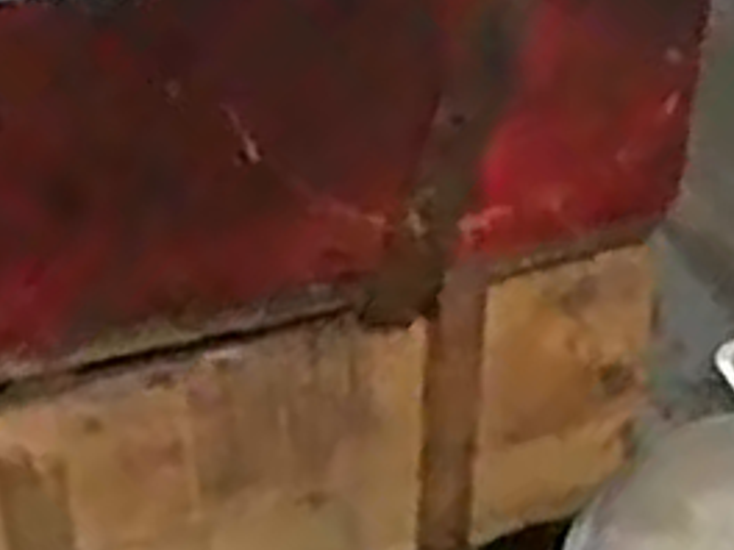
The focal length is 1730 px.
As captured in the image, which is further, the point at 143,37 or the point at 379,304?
the point at 379,304

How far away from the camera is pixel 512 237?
0.673 metres

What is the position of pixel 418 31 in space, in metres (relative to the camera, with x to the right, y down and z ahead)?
(0.018, -0.085, 0.598)

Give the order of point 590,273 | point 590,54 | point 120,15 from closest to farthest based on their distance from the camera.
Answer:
point 120,15, point 590,54, point 590,273

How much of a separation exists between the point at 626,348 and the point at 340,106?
20.4 centimetres

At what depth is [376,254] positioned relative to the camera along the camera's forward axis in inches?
25.62

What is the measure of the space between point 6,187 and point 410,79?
0.473 feet

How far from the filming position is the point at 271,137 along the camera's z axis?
0.607 m

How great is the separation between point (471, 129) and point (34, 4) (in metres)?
0.170

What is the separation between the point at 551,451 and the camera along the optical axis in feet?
2.504

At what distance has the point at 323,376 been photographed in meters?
0.680

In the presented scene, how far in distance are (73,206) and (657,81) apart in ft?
0.729

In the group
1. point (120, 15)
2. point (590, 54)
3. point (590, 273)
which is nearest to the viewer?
point (120, 15)

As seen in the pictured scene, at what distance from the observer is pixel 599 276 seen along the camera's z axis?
0.707 metres

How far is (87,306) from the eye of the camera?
62.2 cm

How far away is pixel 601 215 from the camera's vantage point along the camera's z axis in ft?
2.230

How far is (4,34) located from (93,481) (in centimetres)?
20.3

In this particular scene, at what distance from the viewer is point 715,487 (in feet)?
2.035

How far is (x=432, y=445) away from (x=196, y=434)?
4.12 inches

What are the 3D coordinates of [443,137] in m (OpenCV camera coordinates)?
(0.028, -0.050, 0.630)

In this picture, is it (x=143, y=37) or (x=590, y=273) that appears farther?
(x=590, y=273)

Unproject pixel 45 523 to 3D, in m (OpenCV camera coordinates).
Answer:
(-0.123, 0.095, 0.675)

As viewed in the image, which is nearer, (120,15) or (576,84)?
(120,15)
